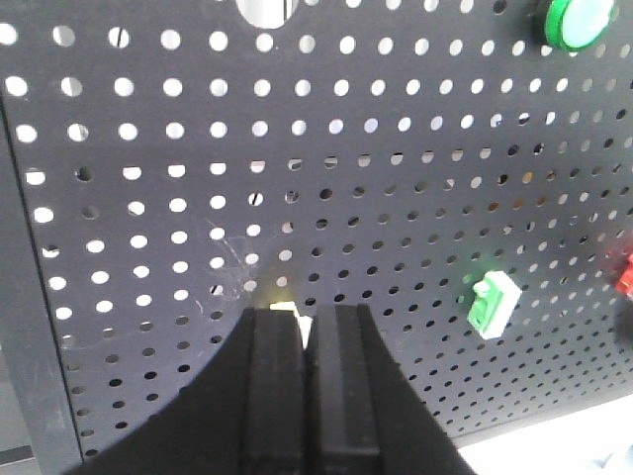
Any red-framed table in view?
no
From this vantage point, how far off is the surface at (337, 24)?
189 mm
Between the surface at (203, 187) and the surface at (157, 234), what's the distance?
28 mm
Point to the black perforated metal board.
(149, 248)
